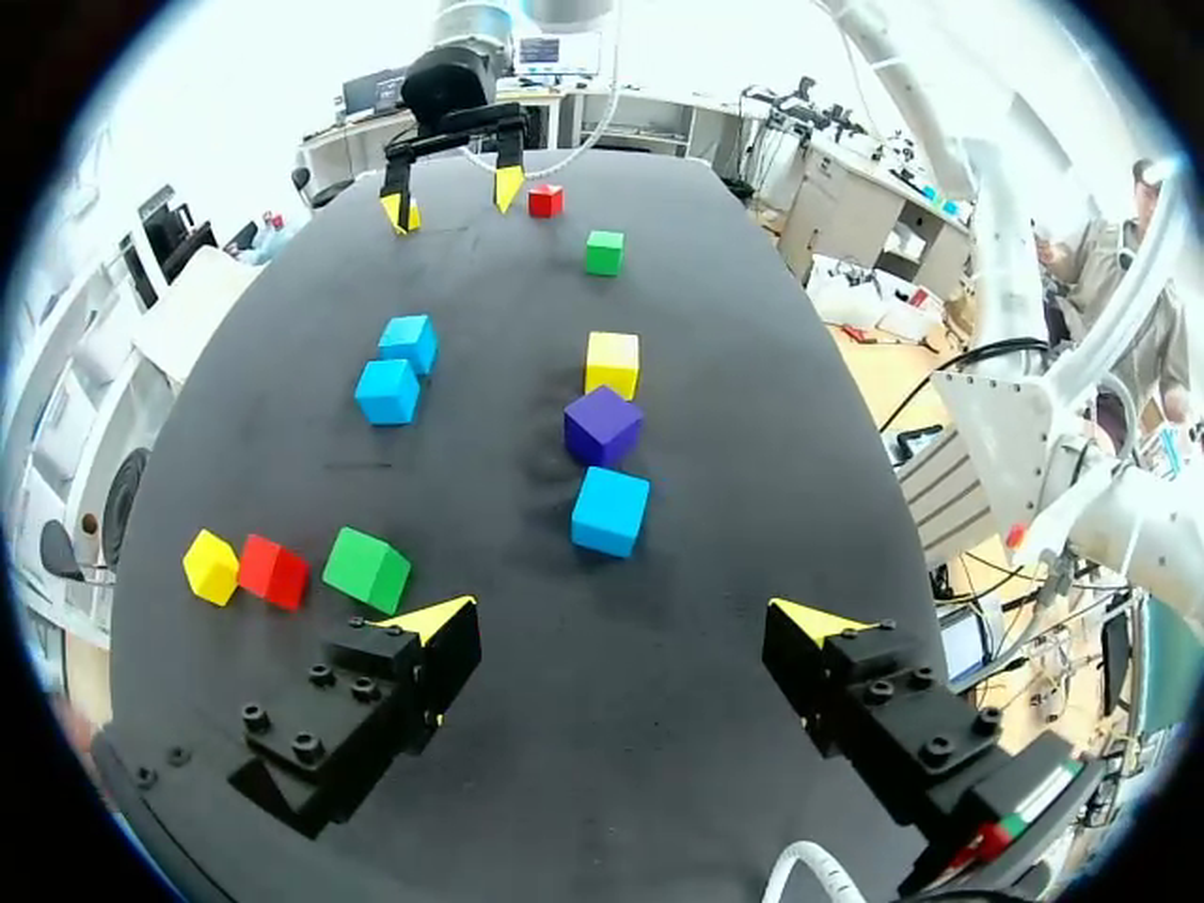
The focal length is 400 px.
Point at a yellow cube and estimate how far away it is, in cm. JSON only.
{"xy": [612, 356], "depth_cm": 22.8}
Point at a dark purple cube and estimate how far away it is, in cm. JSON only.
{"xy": [604, 424], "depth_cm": 20.3}
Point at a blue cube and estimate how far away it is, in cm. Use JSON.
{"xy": [612, 499], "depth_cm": 18.1}
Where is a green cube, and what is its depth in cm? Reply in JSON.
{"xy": [365, 569], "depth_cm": 14.9}
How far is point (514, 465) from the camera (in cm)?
21.9
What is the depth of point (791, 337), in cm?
30.9
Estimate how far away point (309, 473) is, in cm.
19.9
